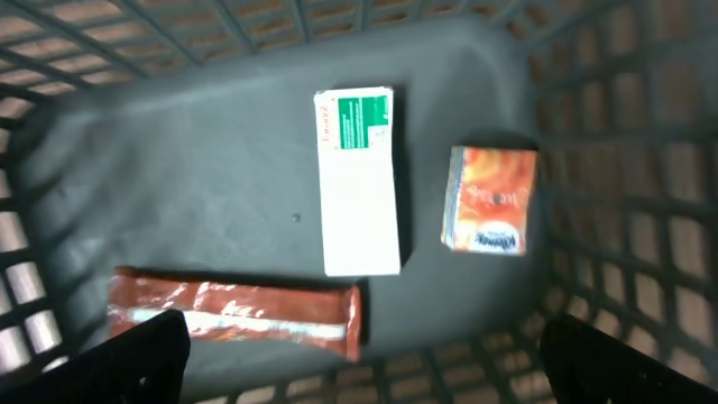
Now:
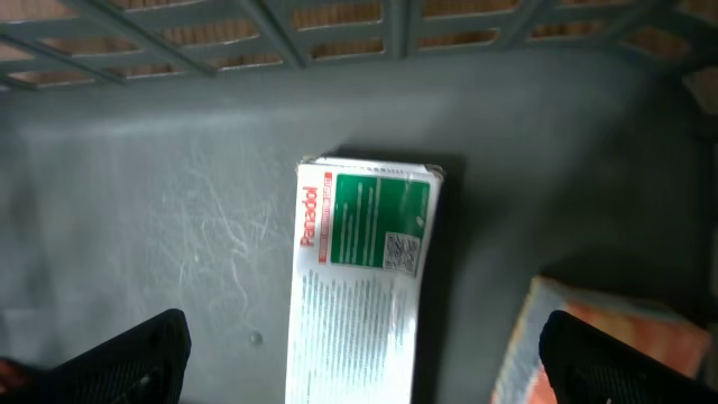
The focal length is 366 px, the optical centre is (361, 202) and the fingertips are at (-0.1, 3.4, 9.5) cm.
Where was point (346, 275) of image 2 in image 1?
[350, 154]
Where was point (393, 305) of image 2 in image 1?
[378, 166]
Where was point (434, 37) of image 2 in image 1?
[378, 18]
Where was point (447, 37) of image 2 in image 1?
[384, 17]
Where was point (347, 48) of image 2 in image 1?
[332, 29]
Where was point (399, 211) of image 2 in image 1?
[374, 113]
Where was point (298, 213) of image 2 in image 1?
[319, 124]
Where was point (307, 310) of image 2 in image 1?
[332, 178]
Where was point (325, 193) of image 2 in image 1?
[333, 109]
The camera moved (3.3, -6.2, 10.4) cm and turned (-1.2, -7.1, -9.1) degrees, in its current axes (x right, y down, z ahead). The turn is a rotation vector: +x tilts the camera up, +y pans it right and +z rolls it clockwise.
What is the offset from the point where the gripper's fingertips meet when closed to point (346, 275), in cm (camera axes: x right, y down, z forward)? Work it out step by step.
Same point in image 1: (350, 154)
Lens distortion: small
Without the rotation = (350, 154) rotated by (1.2, 7.1, 9.1) degrees = (404, 148)
Parallax in y = 148 - 275 = -127 px
Pixels from centre = 148 - 202 = -54 px
Depth = (focal length * move down - pixels from centre * move ahead) / parallax = (366 * (-6.2) - (-54) * 10.4) / (-127) = (-2269.2 - (-561.6)) / (-127) = -1707.6 / (-127) = 13.4 cm
Right of the camera = (x - centre x) * depth / focal length = (346 - 361) * 13.4 / 366 = -0.5 cm
Down from the camera = (y - centre y) * depth / focal length = (275 - 202) * 13.4 / 366 = 2.7 cm
From the fingertips = (right, down, depth) - fingertips = (-0.5, 2.7, 13.4) - (-0.1, 3.4, 9.5) = (-0.4, -0.7, 3.9) cm
Between the fingers? no
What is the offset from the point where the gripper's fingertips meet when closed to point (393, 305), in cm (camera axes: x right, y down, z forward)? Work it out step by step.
Same point in image 1: (378, 166)
Lens distortion: small
Without the rotation = (378, 166) rotated by (1.2, 7.1, 9.1) degrees = (430, 165)
Parallax in y = 165 - 305 = -140 px
Pixels from centre = 165 - 202 = -37 px
Depth = (focal length * move down - pixels from centre * move ahead) / parallax = (366 * (-6.2) - (-37) * 10.4) / (-140) = (-2269.2 - (-384.8)) / (-140) = -1884.4 / (-140) = 13.5 cm
Right of the camera = (x - centre x) * depth / focal length = (393 - 361) * 13.5 / 366 = 1.2 cm
Down from the camera = (y - centre y) * depth / focal length = (305 - 202) * 13.5 / 366 = 3.8 cm
From the fingertips = (right, down, depth) - fingertips = (1.2, 3.8, 13.5) - (-0.1, 3.4, 9.5) = (1.3, 0.4, 4.0) cm
Between the fingers? no
